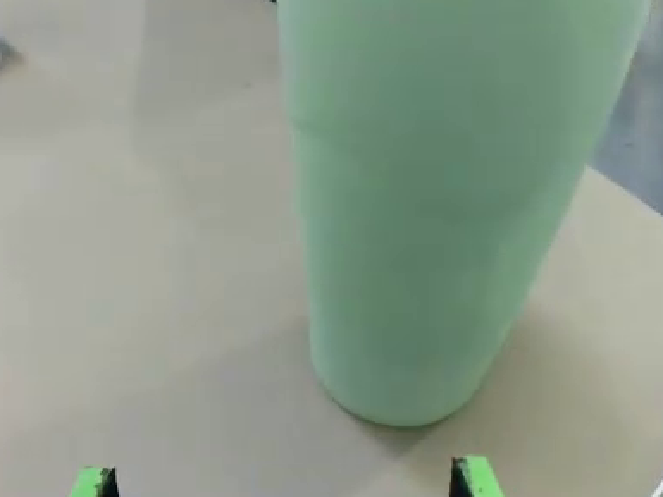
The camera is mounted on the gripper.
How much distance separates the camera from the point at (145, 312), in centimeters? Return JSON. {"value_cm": 23.9}
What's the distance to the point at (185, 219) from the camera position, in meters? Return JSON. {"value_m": 0.278}
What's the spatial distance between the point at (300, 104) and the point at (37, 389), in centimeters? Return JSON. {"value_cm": 15.3}
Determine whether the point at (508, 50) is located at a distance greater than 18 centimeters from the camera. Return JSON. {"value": false}
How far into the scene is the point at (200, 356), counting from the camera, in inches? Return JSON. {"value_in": 8.9}
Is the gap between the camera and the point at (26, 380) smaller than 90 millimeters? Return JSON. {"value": false}
